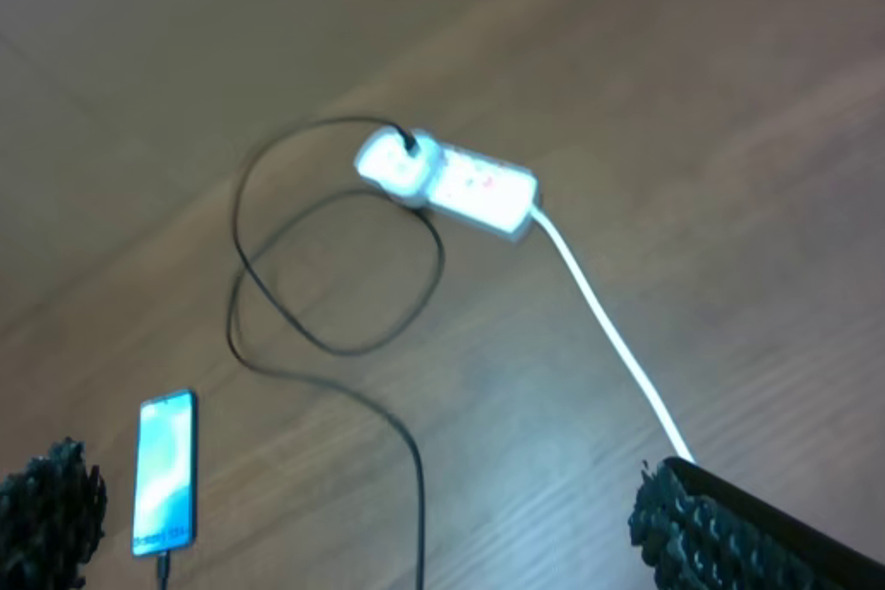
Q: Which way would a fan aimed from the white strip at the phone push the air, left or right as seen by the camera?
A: Left.
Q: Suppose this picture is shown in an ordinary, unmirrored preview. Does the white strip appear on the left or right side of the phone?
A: Right.
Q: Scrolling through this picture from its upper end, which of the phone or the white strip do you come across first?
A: The white strip.
